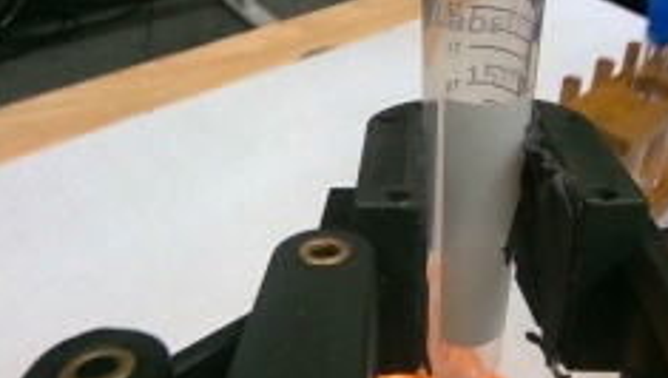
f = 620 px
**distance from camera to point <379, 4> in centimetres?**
58

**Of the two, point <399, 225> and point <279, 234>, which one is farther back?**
point <279, 234>

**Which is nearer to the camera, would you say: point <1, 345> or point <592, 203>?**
point <592, 203>

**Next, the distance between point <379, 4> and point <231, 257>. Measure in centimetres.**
35

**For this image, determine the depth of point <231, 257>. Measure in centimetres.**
32

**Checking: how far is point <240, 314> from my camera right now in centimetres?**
29

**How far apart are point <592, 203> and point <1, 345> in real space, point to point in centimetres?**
29

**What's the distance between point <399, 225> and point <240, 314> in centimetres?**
23

